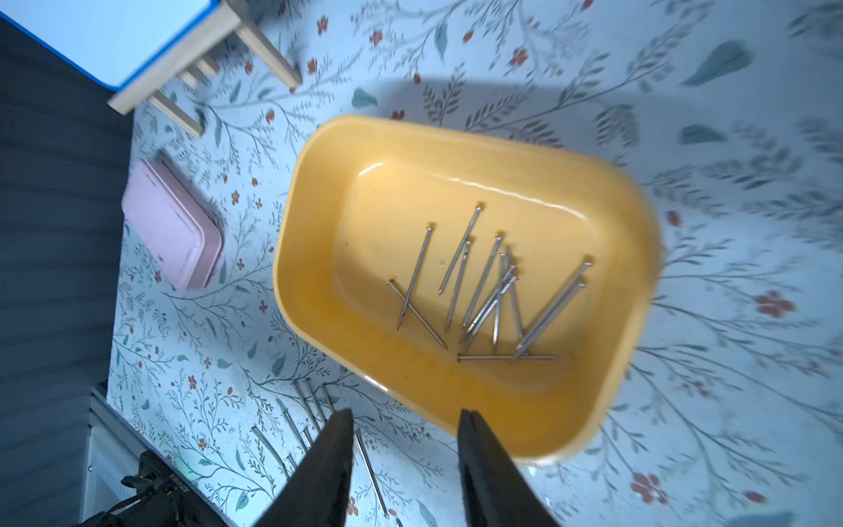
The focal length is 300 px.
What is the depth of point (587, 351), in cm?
19.8
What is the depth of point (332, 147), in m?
0.238
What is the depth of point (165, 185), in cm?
39.7
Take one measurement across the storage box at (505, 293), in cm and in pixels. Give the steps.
Physical size ≈ 24.2 cm
Opposite edges: (282, 220), (639, 338)
Size in pixels = √((639 − 282)² + (338 − 220)²) = 376 px
